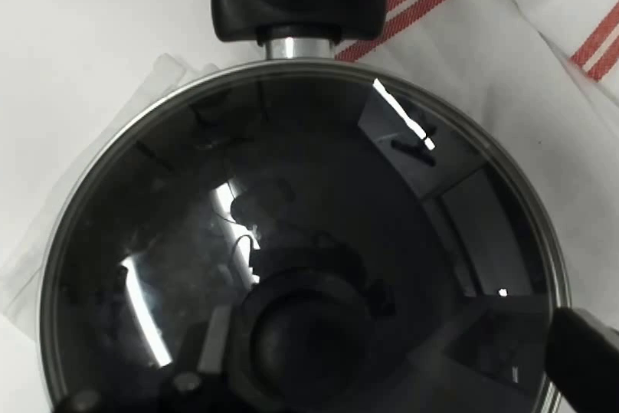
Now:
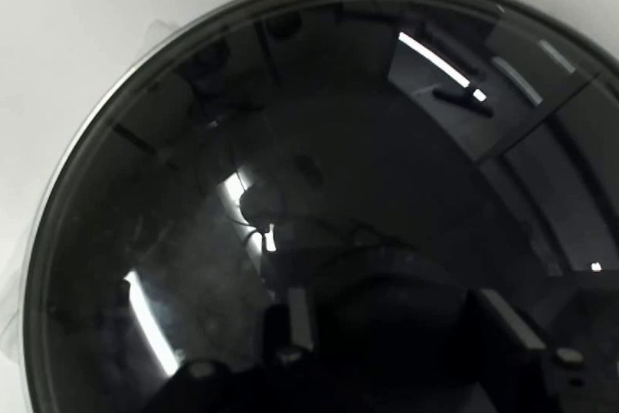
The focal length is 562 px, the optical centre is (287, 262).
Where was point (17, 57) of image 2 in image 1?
[42, 71]
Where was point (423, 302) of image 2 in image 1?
[342, 323]
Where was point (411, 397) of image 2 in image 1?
[326, 389]
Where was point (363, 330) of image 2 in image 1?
[298, 339]
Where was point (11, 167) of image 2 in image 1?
[30, 164]
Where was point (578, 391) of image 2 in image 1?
on the gripper
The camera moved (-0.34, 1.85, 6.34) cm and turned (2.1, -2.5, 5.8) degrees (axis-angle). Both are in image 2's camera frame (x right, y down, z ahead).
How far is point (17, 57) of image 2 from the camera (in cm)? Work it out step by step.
Match in image 1: (42, 71)
Lens distortion: small
With the camera's turn undone = (42, 71) rotated by (-2.1, 2.5, -5.8) degrees = (57, 121)
Shift in y = 121 - 57 = 64 px
Pixels from centre = 121 - 262 = -141 px
Depth = (focal length * move down - pixels from centre * move ahead) / shift = (562 * 1.85 - (-141) * 6.34) / 64 = (1039.7 - (-893.94)) / 64 = 1933.64 / 64 = 30.2 cm
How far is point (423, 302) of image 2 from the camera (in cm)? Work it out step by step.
Match in image 1: (342, 323)
Lens distortion: small
With the camera's turn undone = (342, 323) rotated by (-2.1, 2.5, -5.8) degrees = (374, 337)
Shift in x = 374 - 423 = -49 px
Pixels from centre = 374 - 287 = 87 px
Depth = (focal length * move right - pixels from centre * move ahead) / shift = (562 * (-0.34) - 87 * 6.34) / (-49) = (-191.08 - 551.58) / (-49) = -742.66 / (-49) = 15.2 cm
